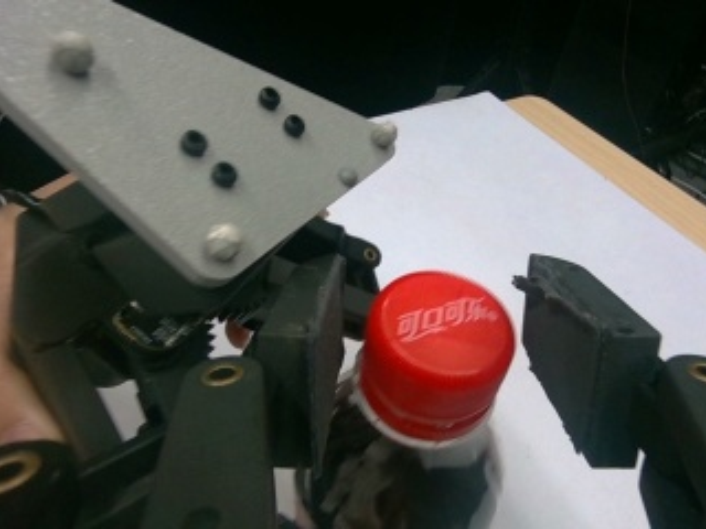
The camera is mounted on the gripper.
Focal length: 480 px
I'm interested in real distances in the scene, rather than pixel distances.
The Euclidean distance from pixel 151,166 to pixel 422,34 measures 135.8 cm.
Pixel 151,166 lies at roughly 7.0 cm from the camera.
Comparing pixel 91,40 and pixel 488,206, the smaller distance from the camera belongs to pixel 91,40.
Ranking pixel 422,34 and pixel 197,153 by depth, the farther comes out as pixel 422,34.
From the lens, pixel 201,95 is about 7.7 cm away.
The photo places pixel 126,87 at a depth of 7.2 cm.
